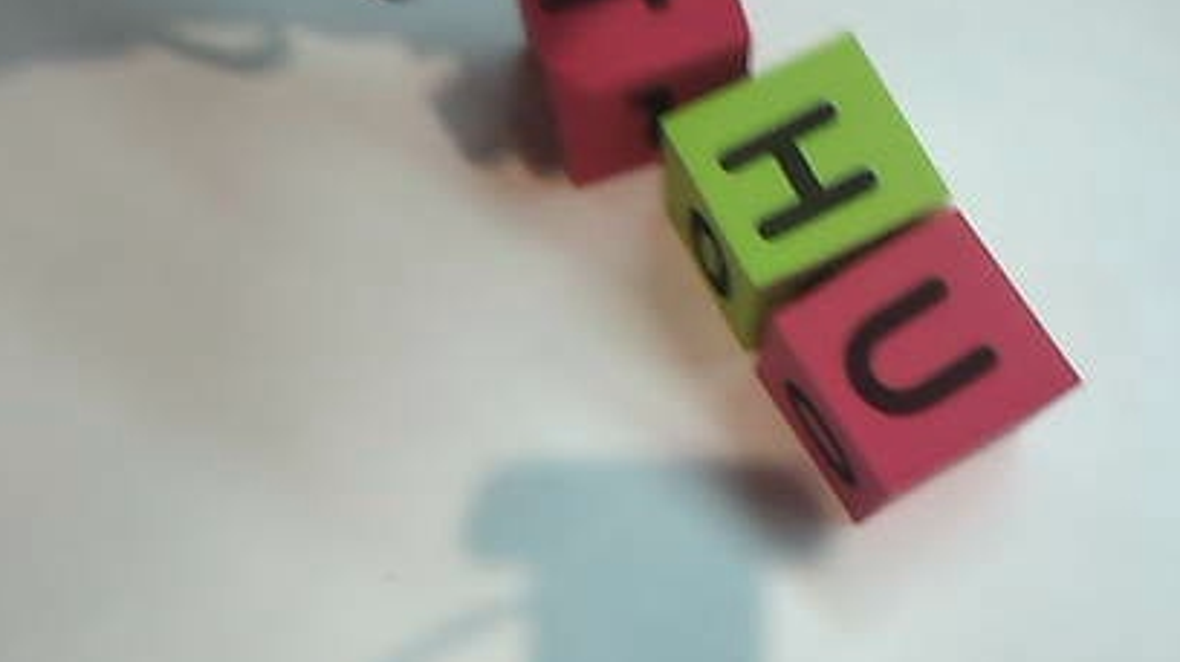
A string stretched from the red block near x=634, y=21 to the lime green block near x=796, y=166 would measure 0.056 meters.
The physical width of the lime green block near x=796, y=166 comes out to 0.064 meters.
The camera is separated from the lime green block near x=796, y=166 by 0.316 meters.
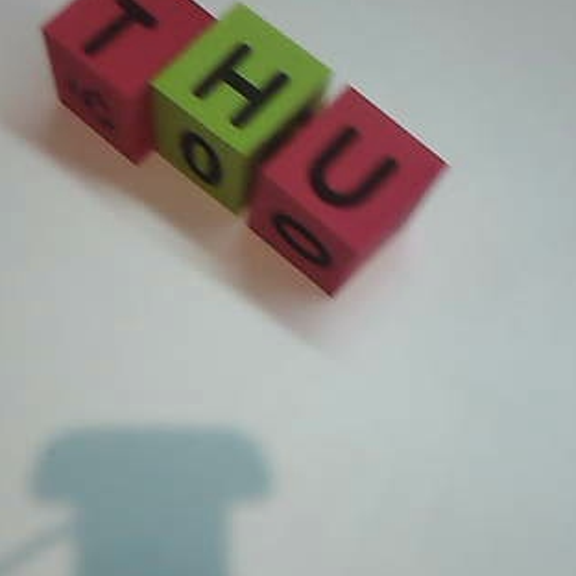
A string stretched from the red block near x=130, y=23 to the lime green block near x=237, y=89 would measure 0.052 meters.
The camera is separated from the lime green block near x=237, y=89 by 0.329 meters.
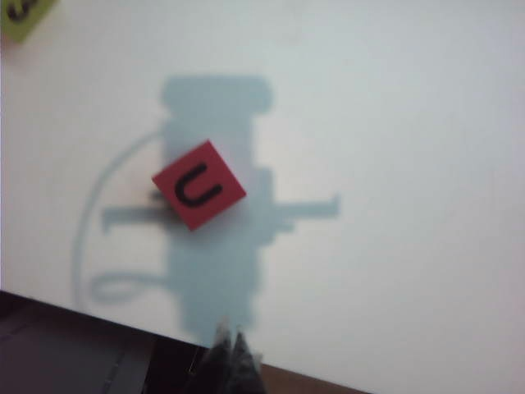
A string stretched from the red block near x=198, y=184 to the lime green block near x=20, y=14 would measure 0.189 meters.
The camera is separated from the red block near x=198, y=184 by 0.274 meters.
